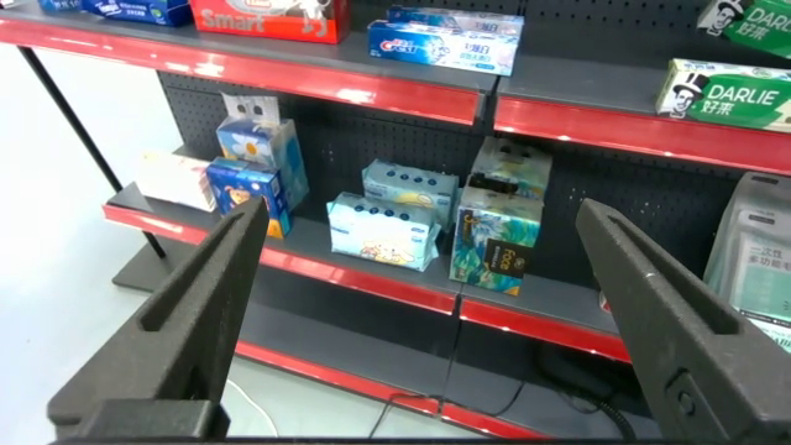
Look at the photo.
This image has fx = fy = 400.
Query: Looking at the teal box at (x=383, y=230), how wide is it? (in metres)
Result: 0.117 m
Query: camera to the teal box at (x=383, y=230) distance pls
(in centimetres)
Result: 76.3 cm
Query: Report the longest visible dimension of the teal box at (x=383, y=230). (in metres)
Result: 0.206 m
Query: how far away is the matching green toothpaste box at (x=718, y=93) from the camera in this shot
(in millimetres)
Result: 417 mm
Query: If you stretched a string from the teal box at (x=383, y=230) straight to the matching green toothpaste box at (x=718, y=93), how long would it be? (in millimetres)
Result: 519 mm
